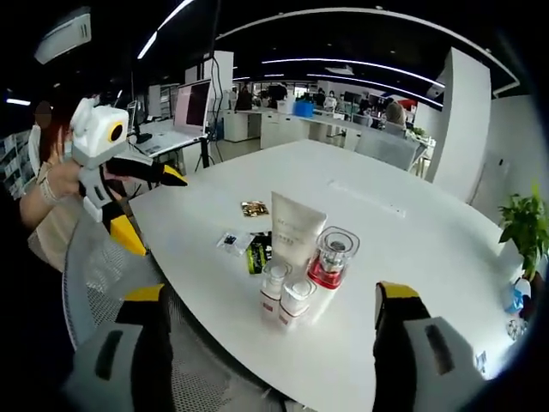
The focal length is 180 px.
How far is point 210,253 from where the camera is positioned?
340 millimetres

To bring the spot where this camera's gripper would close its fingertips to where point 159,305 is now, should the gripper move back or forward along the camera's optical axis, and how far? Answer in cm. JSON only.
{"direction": "back", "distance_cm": 5.9}

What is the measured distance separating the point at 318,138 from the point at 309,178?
2.79 m

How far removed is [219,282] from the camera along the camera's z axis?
0.28m

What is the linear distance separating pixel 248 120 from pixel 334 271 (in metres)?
3.90

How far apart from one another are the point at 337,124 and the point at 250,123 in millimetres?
2018

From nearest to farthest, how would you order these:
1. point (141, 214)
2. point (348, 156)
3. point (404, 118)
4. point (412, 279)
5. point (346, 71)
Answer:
1. point (412, 279)
2. point (141, 214)
3. point (348, 156)
4. point (404, 118)
5. point (346, 71)

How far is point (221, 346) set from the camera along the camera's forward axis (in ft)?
0.63

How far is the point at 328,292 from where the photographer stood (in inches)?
6.39

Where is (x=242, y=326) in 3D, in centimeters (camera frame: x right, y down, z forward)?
(-4.4, 17.9, 22.1)

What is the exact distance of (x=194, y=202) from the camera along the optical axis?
49.0cm

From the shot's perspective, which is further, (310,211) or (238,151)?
(238,151)

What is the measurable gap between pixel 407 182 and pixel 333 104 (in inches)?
186.28

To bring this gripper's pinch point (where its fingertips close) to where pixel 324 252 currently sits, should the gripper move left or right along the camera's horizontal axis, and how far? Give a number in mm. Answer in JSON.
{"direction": "right", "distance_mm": 37}

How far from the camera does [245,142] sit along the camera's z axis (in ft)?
11.88

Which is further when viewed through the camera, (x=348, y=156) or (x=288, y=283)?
(x=348, y=156)

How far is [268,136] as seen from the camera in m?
2.99

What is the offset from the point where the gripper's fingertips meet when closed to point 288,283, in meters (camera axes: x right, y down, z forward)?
(0.005, 0.022, 0.039)

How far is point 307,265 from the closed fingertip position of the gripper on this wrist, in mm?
56

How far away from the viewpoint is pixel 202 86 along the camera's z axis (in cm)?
58.1

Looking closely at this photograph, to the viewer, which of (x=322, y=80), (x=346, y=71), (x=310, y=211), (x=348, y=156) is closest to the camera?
(x=310, y=211)

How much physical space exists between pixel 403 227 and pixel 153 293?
1.876 feet

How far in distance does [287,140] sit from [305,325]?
9.383 ft

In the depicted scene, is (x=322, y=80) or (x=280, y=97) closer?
(x=280, y=97)

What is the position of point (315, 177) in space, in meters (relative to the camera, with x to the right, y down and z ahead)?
(0.161, -0.106, 0.661)

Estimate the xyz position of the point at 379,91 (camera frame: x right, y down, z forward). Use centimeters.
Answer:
(317.7, -338.3, 385.7)

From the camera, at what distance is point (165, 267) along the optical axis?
0.29m
